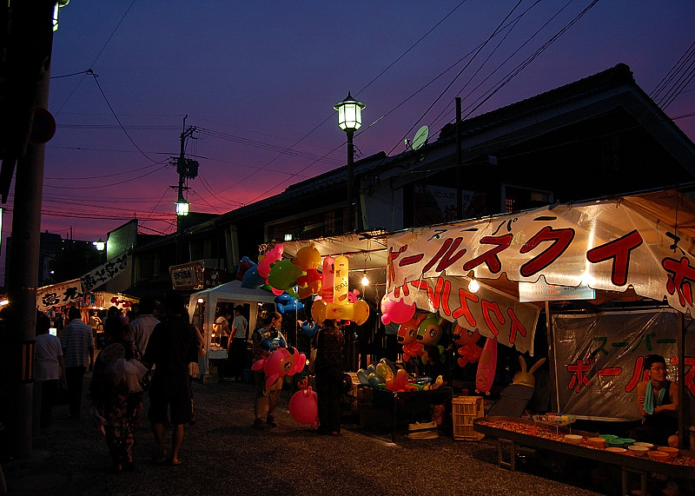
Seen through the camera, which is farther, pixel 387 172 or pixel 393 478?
pixel 387 172

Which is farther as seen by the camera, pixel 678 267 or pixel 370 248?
pixel 370 248

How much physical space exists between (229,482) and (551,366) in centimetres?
469

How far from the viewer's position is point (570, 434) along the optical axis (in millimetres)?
7059

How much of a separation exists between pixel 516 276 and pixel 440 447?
3.15 metres

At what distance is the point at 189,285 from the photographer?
22.7m

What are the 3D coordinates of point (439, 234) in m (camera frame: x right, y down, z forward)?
(1.29, -0.18, 8.10)

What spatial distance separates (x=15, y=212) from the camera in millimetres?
7590

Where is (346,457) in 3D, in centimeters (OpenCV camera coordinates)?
(-2, 286, 788)

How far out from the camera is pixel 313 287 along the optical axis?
10.5m

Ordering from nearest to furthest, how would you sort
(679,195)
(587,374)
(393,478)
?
(679,195) → (393,478) → (587,374)

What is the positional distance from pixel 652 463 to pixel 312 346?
21.2ft

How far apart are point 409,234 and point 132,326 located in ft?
15.3

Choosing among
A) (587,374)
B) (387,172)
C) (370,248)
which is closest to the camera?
(587,374)

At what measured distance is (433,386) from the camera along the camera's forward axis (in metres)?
9.83

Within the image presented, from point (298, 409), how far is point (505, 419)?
10.6 ft

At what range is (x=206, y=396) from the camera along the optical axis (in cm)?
1367

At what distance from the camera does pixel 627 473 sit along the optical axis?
6.11m

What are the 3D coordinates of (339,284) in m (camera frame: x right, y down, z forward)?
(-0.14, 0.64, 10.13)

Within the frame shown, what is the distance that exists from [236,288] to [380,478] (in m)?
11.3

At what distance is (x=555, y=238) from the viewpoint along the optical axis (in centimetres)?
665

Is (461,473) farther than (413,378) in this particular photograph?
No

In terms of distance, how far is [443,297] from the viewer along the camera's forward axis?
8898 millimetres
